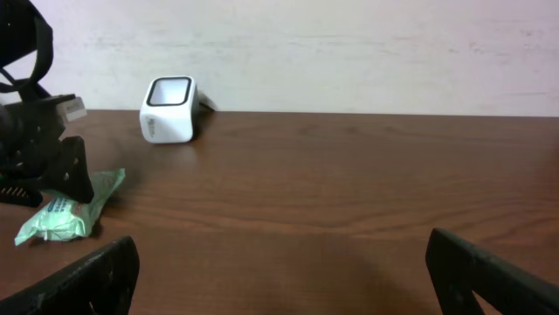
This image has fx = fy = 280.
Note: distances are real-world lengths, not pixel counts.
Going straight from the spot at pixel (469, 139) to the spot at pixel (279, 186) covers 35.6 cm.
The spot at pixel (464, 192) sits 37.2 cm from the camera.
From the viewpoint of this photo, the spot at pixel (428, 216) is 33.6 cm away.
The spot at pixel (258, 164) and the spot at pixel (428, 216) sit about 24.2 cm from each other.
